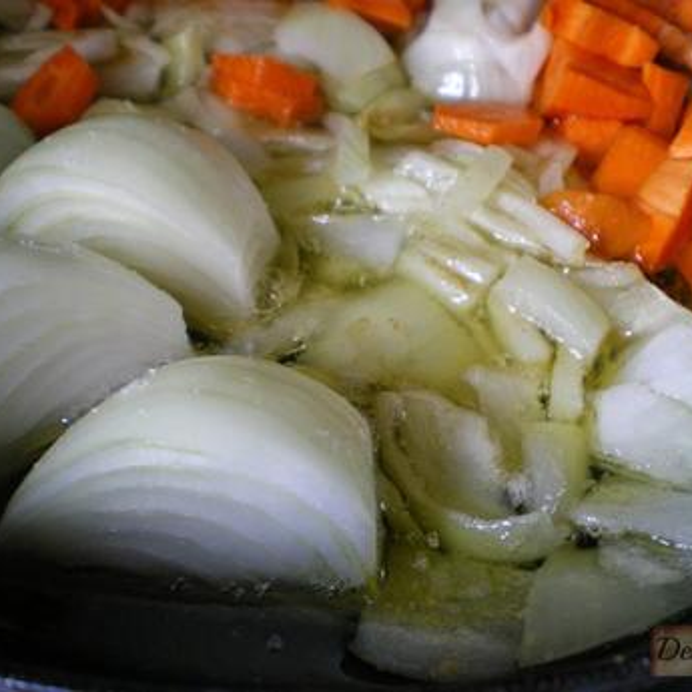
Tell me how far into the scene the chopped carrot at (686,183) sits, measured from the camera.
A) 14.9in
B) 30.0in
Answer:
A
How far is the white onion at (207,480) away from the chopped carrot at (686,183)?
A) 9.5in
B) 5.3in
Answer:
B
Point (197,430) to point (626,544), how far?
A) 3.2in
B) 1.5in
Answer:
A
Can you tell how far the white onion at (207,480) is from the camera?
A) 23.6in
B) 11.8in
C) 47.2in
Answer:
B
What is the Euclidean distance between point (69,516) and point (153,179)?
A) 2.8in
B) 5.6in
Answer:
A
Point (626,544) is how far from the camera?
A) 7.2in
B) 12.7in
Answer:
B
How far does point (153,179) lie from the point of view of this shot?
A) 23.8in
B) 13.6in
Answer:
B
